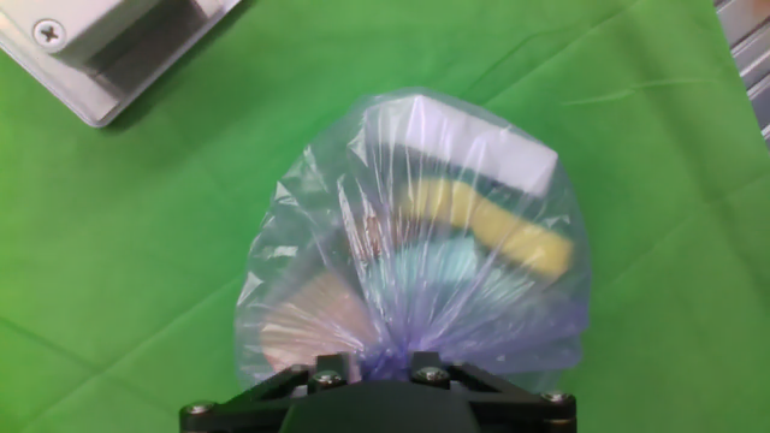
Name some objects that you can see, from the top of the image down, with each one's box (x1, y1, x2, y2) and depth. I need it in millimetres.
1. silver metal plate: [0, 0, 241, 127]; 299 mm
2. yellow sponge: [401, 178, 573, 279]; 280 mm

